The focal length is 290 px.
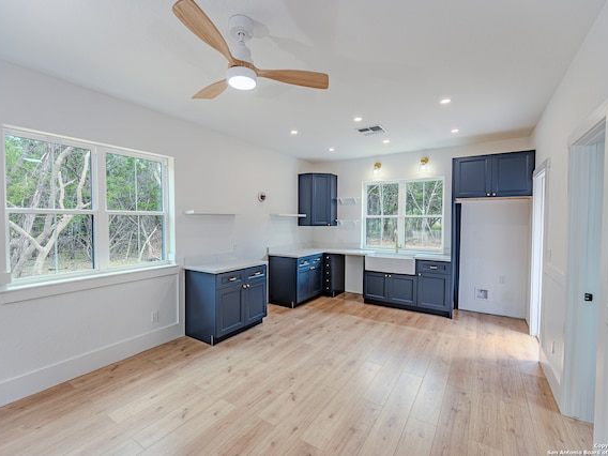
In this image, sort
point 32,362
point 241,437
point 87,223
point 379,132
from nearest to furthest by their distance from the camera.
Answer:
point 241,437 → point 32,362 → point 87,223 → point 379,132

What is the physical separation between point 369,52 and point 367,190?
3815 mm

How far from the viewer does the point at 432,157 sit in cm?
504

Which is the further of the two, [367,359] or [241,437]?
[367,359]

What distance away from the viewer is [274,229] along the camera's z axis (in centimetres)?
527

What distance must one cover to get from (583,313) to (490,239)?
2.66m

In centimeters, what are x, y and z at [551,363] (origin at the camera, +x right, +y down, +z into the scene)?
(223, 122, 265)

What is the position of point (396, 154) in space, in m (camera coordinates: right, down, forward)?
(1.70, -1.36, 5.37)

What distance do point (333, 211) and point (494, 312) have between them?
3.22 metres

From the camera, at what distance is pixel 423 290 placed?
4576 millimetres

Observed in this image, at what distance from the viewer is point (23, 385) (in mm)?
2325

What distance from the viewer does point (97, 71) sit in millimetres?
2392

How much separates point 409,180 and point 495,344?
115 inches

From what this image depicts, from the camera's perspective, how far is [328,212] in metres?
5.87

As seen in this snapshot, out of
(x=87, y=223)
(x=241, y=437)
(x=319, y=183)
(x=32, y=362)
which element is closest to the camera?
(x=241, y=437)

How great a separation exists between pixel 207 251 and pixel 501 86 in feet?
12.3

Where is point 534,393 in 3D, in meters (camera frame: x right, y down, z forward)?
(1.99, 1.43, 2.54)

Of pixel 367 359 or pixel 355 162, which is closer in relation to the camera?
pixel 367 359

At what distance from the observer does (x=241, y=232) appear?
4.53 metres

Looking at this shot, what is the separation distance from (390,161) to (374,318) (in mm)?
2892

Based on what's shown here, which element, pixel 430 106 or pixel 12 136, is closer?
pixel 12 136

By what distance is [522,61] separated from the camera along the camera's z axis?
2.26 m

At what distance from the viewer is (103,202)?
2955 mm
